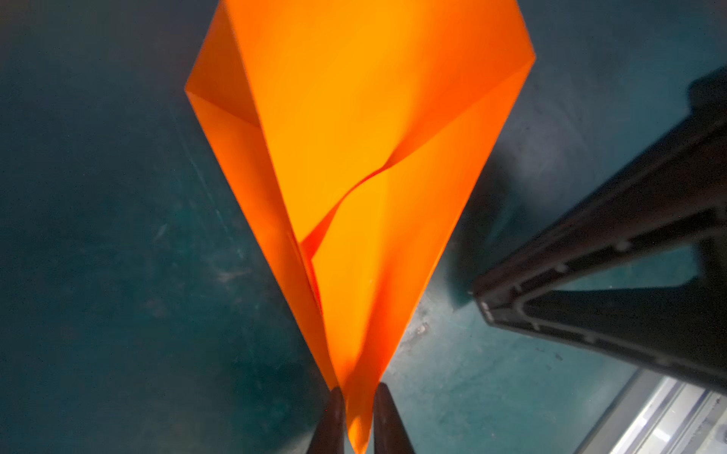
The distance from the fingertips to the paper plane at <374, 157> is 7.7 cm.
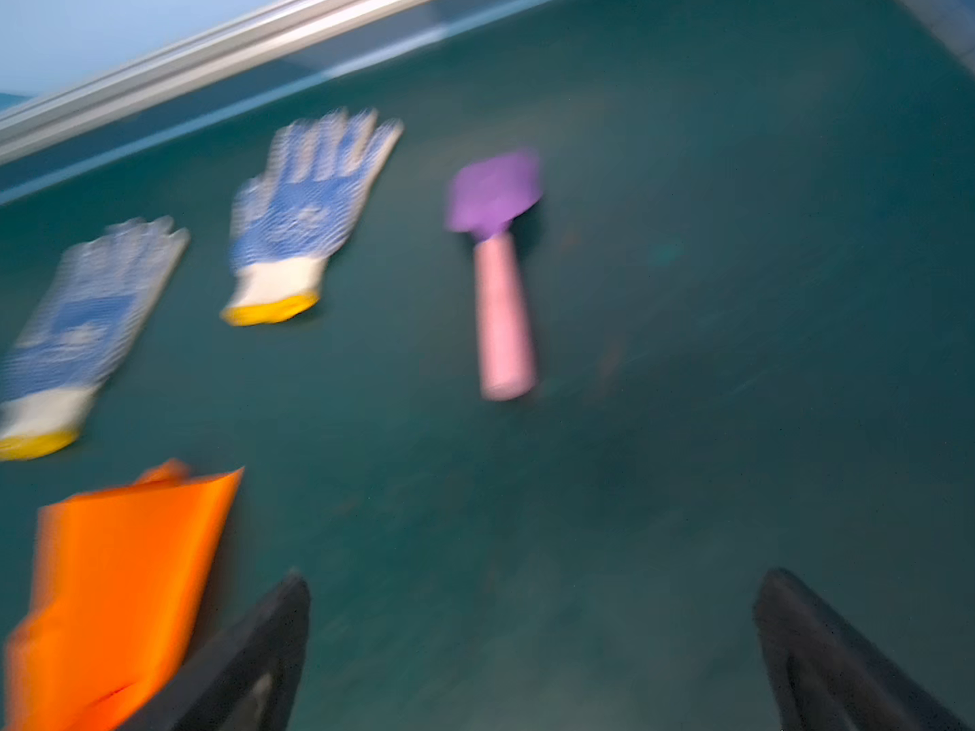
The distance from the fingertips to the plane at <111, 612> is 31.0 cm.
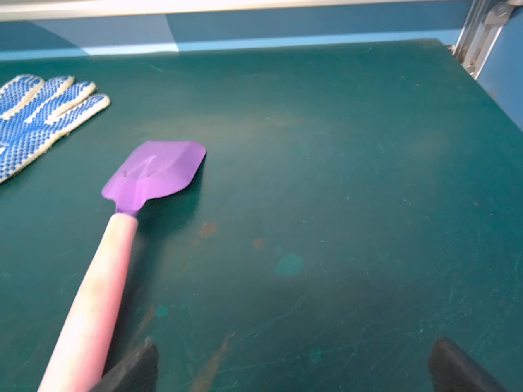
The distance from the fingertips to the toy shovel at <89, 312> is 11.6 cm.
